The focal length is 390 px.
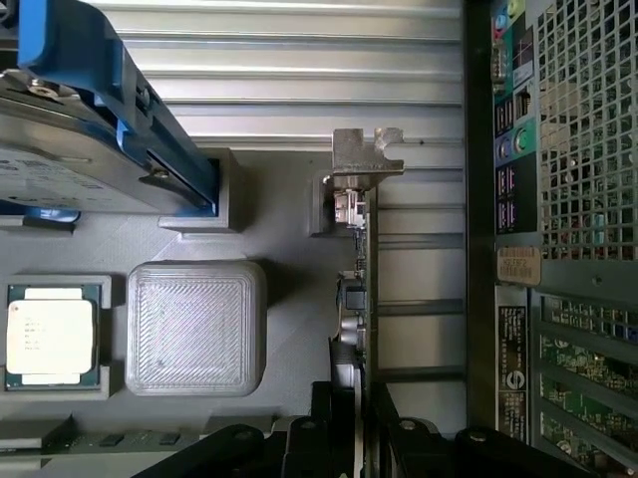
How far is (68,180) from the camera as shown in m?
0.137

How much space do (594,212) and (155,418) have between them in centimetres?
23.2

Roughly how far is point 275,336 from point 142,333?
0.479ft

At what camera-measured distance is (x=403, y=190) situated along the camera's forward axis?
0.773 feet

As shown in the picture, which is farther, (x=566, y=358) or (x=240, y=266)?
(x=566, y=358)

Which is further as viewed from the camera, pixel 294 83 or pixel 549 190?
pixel 294 83

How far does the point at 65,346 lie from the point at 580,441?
28.0 cm

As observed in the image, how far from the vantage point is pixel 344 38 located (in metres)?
0.237

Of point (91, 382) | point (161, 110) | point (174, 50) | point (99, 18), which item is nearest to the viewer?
point (99, 18)

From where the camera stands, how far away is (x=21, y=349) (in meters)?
0.198

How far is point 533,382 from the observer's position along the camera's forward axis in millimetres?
213

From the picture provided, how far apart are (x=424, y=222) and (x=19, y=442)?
239 millimetres

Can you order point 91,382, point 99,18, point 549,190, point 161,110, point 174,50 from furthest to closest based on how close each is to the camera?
point 174,50 → point 91,382 → point 549,190 → point 161,110 → point 99,18

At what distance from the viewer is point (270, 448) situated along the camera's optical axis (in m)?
0.092

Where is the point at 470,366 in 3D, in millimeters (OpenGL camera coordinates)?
(84, -68, -216)

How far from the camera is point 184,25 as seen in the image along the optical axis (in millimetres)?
232

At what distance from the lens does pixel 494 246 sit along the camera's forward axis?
0.217m

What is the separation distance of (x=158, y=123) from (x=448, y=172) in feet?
0.584

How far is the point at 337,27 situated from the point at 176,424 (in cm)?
25.0

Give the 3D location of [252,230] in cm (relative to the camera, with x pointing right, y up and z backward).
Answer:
(-3.7, 0.8, -22.4)

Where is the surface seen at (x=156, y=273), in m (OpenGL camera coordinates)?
(-0.034, -0.006, -0.082)

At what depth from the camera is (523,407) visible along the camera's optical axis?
21.4 centimetres

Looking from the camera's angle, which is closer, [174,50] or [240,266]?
[240,266]
